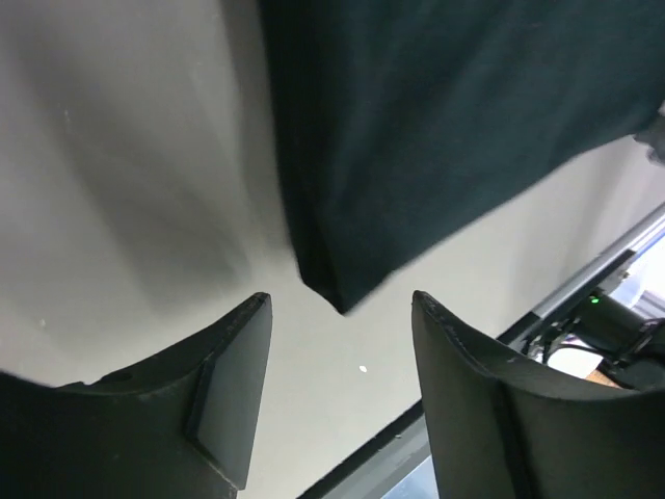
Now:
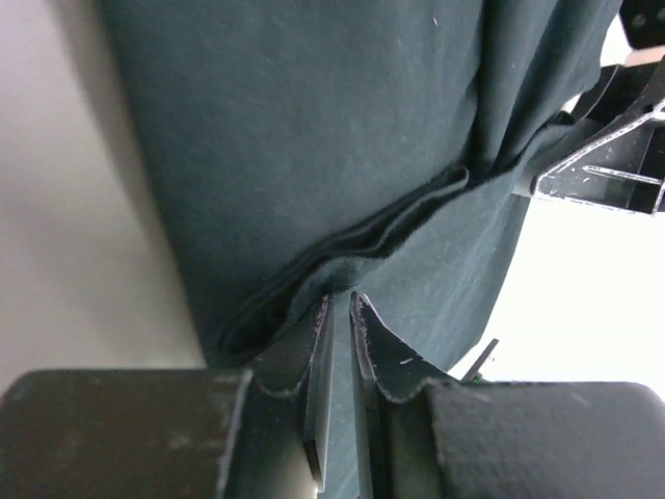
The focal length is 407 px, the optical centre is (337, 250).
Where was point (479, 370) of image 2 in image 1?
[600, 285]
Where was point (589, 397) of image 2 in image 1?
on the gripper
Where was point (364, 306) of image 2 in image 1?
on the gripper
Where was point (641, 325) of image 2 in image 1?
out of view
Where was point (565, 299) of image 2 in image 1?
out of view
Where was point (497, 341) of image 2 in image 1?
[634, 254]
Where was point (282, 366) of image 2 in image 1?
on the gripper
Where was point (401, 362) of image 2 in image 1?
on the gripper
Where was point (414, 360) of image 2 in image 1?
on the gripper
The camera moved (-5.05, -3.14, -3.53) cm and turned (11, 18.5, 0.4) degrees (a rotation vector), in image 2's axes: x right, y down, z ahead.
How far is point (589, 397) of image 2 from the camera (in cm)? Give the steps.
In image 1: it moves with the camera, so can't triangulate
Estimated depth ≈ 3.2 cm
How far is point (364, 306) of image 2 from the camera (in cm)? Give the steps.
In image 1: it moves with the camera, so can't triangulate
Estimated depth ≈ 12.7 cm
